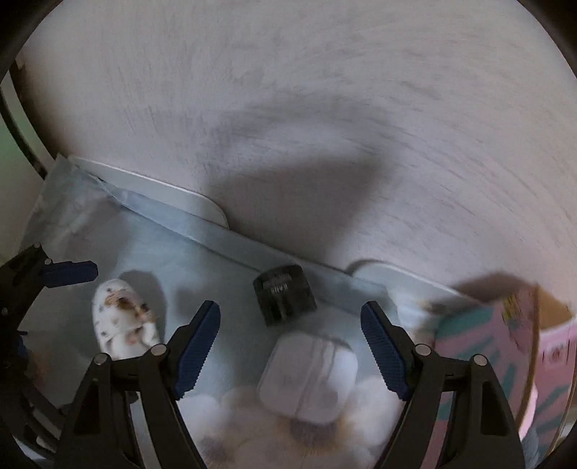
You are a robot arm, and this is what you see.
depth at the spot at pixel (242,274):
6.4 in.
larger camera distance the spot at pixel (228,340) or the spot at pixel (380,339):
The spot at pixel (228,340).
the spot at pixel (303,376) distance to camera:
5.1 in.
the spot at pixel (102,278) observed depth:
5.8 in.
